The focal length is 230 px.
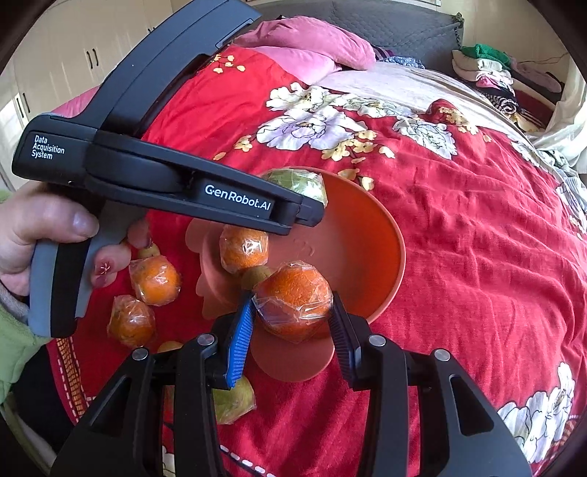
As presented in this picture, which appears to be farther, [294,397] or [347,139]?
[347,139]

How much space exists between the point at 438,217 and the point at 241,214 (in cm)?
16.7

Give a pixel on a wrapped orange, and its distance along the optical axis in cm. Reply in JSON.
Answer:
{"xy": [294, 297], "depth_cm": 9.8}

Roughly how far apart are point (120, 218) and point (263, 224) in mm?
76

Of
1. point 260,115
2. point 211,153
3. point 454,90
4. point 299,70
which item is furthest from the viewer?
point 454,90

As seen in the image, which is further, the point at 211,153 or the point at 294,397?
the point at 211,153

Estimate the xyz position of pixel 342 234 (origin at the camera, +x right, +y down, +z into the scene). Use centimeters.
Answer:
(4.0, -0.6, 17.0)

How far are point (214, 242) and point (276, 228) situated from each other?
0.099m

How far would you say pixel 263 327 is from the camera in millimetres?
120

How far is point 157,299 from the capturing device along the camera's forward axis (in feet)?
0.469

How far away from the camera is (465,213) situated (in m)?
0.166

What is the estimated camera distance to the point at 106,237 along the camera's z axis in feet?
0.288

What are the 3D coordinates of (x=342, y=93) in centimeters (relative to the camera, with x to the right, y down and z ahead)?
(11.4, -32.2, 40.4)

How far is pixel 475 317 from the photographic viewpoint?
106 millimetres

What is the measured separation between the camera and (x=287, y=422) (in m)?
0.097

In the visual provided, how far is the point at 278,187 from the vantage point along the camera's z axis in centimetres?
8.6

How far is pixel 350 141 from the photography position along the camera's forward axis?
0.798 feet

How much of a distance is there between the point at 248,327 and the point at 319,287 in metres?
0.039
